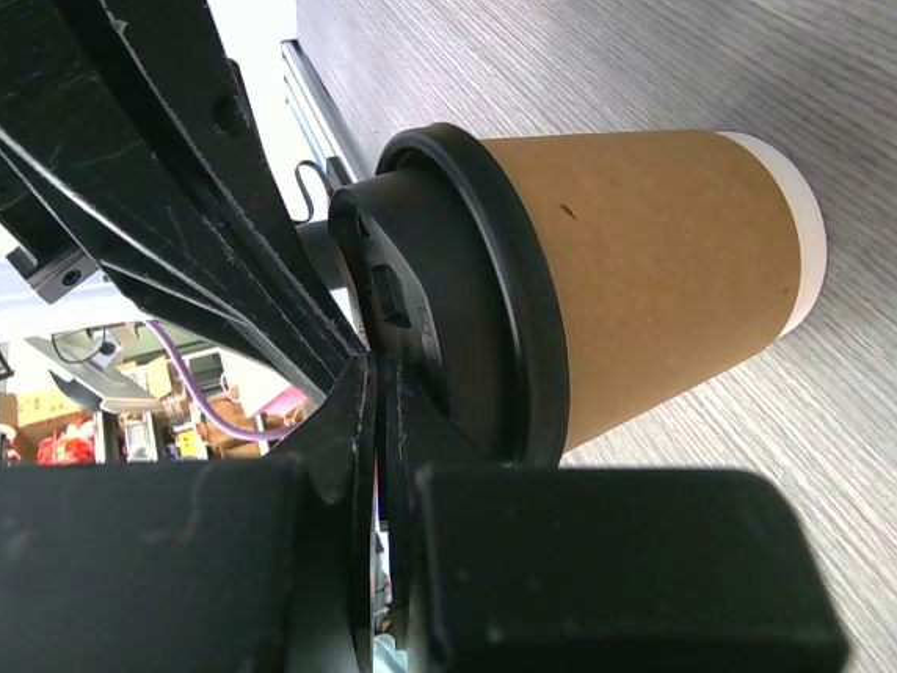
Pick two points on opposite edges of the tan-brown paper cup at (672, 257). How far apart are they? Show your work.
Actual size ≈ 5.9 cm
Edges: (639, 134), (706, 379)
Apparent size = √((706 - 639)² + (379 - 134)²) = 254 px
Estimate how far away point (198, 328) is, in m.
0.18
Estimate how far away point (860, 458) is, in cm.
15.1
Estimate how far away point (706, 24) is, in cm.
16.4
